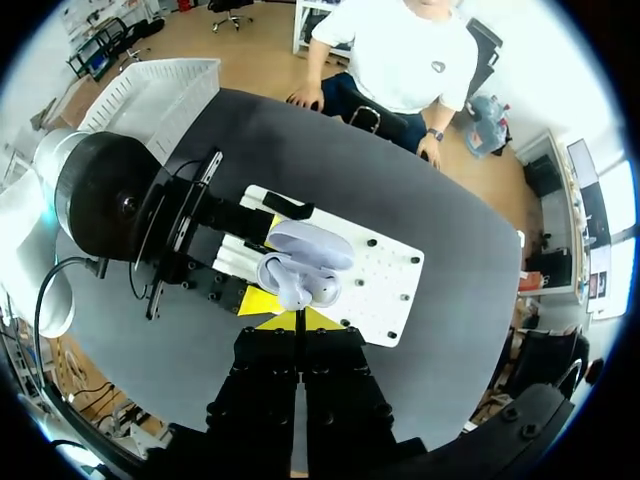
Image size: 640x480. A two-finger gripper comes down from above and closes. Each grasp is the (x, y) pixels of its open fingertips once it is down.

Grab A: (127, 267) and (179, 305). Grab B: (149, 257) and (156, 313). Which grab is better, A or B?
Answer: B

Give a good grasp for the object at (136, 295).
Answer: [[147, 264], [156, 305]]

